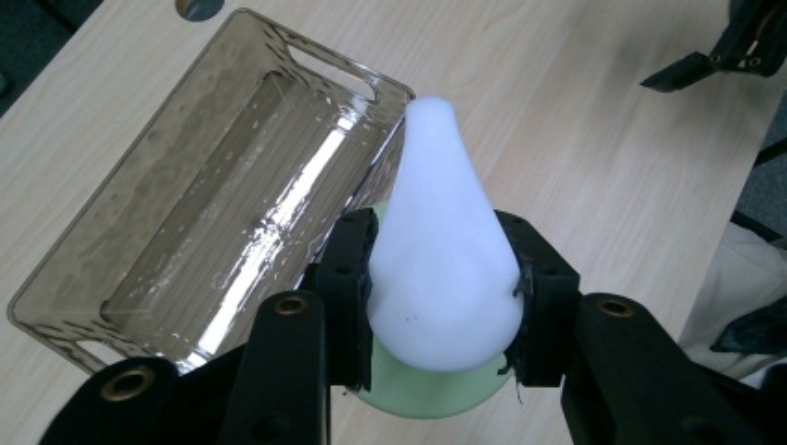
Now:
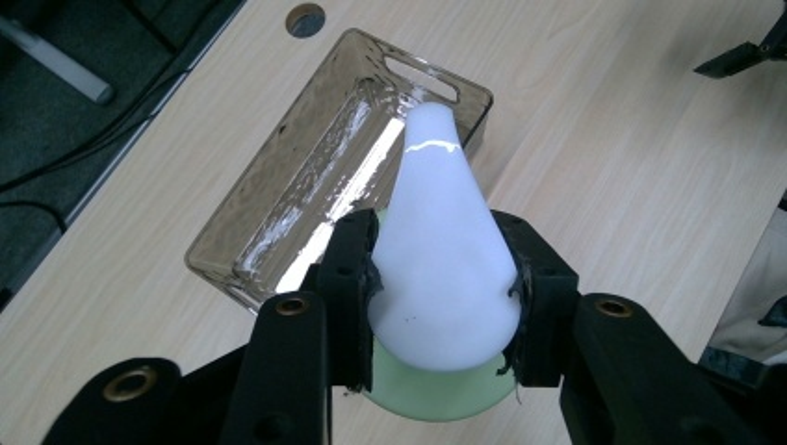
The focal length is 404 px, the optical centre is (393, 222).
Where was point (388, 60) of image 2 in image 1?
[292, 49]
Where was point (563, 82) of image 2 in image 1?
[501, 80]
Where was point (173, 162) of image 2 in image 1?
[25, 174]
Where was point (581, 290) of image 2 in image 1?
hidden
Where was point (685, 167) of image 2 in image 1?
[635, 178]
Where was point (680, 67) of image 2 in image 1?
[627, 67]
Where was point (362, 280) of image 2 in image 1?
on the gripper
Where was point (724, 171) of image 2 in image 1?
[675, 182]
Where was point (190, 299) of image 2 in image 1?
[43, 352]
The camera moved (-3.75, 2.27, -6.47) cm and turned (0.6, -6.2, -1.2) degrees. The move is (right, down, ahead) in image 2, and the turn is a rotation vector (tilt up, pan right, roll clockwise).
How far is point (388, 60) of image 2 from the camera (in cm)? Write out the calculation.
In image 1: (292, 49)
Lens distortion: small
With the camera's turn undone = (292, 49) rotated by (-0.6, 6.2, 1.2) degrees = (341, 56)
Disparity in x = 341 - 388 = -47 px
Pixels from centre = 341 - 393 = -52 px
Depth = (focal length × move right - pixels from centre × move ahead) / disparity = (404 × (-3.75) - (-52) × (-6.47)) / (-47) = (-1515 - 336.44) / (-47) = -1851.44 / (-47) = 39.4 cm
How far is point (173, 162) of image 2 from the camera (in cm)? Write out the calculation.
In image 1: (25, 174)
Lens distortion: small
With the camera's turn undone = (25, 174) rotated by (-0.6, 6.2, 1.2) degrees = (99, 176)
Disparity in x = 99 - 173 = -74 px
Pixels from centre = 99 - 393 = -294 px
Depth = (focal length × move right - pixels from centre × move ahead) / disparity = (404 × (-3.75) - (-294) × (-6.47)) / (-74) = (-1515 - 1902.18) / (-74) = -3417.18 / (-74) = 46.2 cm
